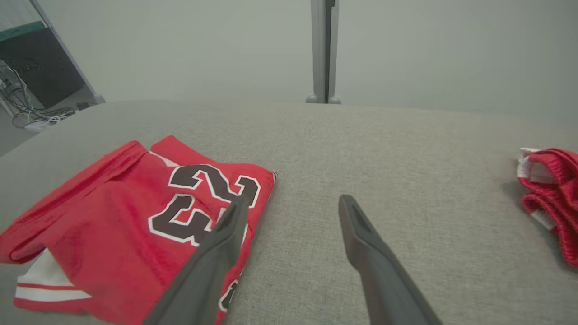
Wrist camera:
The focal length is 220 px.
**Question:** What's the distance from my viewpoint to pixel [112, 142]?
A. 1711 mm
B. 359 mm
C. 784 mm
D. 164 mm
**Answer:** B

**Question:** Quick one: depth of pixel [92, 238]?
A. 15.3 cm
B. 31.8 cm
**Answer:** A

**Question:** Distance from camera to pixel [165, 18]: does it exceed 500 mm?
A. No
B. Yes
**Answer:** B

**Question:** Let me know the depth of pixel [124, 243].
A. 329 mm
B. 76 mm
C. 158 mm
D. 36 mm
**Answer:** C

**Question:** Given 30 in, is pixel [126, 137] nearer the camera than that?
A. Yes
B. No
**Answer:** A

